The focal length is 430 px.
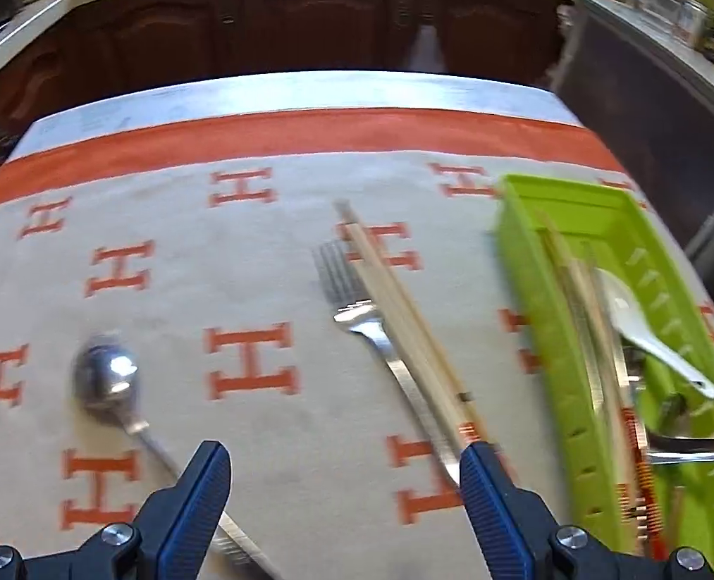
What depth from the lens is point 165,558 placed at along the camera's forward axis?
0.209 feet

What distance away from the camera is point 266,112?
1.280 ft

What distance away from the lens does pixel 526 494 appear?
0.09 m

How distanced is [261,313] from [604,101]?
872mm

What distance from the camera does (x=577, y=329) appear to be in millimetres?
232

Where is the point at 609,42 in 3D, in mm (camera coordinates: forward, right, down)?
(685, 524, -533)

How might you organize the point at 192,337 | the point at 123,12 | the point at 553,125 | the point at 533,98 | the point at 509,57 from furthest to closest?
1. the point at 509,57
2. the point at 123,12
3. the point at 533,98
4. the point at 553,125
5. the point at 192,337

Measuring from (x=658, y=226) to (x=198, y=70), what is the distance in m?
0.90

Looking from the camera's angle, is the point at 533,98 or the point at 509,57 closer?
the point at 533,98

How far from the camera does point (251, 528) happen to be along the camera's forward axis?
0.17m

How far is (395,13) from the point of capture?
0.80 m

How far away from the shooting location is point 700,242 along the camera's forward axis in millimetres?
543

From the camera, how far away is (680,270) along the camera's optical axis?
30.7 cm

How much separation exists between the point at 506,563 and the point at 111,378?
210 millimetres

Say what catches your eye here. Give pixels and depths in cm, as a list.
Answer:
- green utensil tray (687, 519): 17.6 cm
- fork (349, 307): 25.3 cm
- metal spoon (109, 378): 20.3 cm

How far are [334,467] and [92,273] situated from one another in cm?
20.8

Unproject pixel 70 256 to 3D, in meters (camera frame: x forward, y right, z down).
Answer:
(0.268, -0.209, -0.030)

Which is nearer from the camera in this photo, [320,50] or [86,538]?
[86,538]
